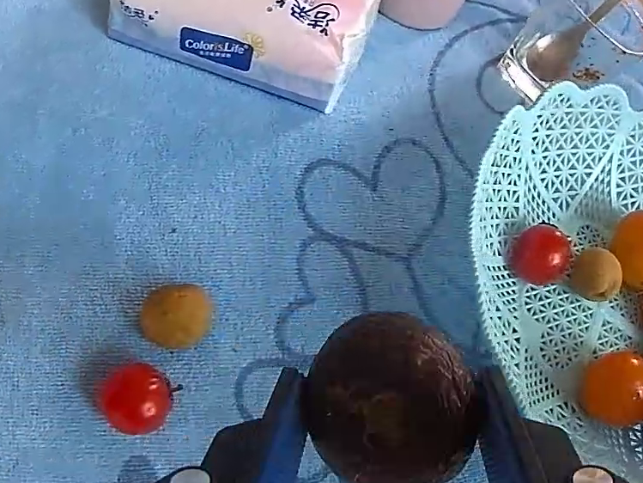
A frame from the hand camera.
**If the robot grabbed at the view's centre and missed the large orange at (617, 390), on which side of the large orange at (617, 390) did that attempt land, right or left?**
Left

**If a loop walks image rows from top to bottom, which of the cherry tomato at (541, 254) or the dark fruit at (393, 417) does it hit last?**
The dark fruit

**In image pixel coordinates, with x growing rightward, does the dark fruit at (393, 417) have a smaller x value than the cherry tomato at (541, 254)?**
Yes

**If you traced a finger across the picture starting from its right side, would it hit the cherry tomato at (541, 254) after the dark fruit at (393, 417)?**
No

